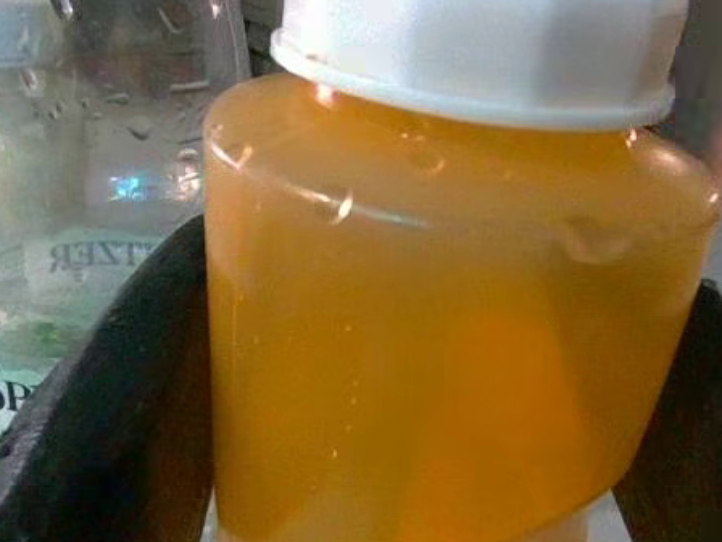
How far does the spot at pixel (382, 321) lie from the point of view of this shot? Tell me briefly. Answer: It's roughly 6 centimeters from the lens.
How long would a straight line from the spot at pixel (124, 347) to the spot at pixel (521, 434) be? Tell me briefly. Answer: The distance is about 4 centimeters.
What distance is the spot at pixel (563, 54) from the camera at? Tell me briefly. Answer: 5 centimeters.
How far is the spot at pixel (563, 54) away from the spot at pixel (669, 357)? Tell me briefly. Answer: It comes to 3 centimeters.
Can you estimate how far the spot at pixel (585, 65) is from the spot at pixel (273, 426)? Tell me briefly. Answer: Looks like 4 centimeters.
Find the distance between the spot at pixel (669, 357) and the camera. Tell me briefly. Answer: It's roughly 7 centimeters from the lens.
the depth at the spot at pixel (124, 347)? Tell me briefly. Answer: About 6 centimeters from the camera.
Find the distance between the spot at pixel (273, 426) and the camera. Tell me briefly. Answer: Approximately 7 centimeters.
